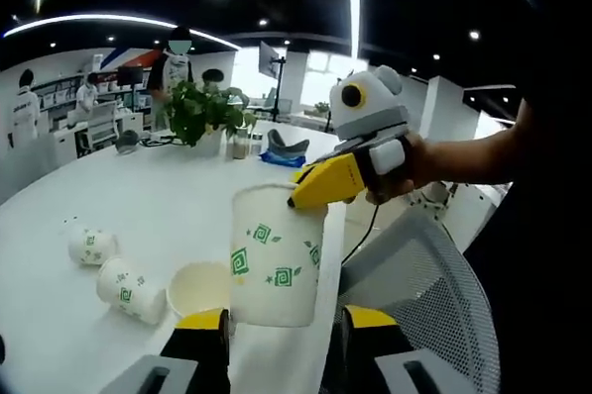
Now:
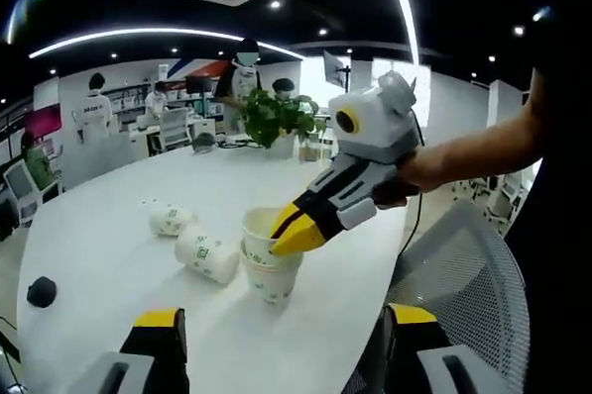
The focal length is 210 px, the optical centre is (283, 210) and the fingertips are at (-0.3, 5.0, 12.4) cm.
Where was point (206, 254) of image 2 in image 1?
[130, 296]
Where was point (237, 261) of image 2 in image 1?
[164, 300]
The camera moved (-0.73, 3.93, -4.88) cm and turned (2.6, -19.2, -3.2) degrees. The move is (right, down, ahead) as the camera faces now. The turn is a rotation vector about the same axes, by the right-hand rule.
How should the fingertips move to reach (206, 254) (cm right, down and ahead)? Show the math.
Same point in image 1: (130, 296)
Lens distortion: too large to triangulate
Depth by eye ~ 27.4 cm
Right of the camera ~ -10.7 cm
Down from the camera ~ 6.1 cm
From the fingertips = (right, down, depth) - fingertips = (-10.7, 6.1, 27.4) - (-0.3, 5.0, 12.4) = (-10.4, 1.1, 15.0) cm
Between the fingers? no
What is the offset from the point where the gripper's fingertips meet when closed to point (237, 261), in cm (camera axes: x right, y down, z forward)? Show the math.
Same point in image 1: (164, 300)
Lens distortion: too large to triangulate
Depth by eye ~ 30.8 cm
Right of the camera ~ -7.0 cm
Down from the camera ~ 7.8 cm
From the fingertips = (right, down, depth) - fingertips = (-7.0, 7.8, 30.8) - (-0.3, 5.0, 12.4) = (-6.7, 2.8, 18.4) cm
Between the fingers? no
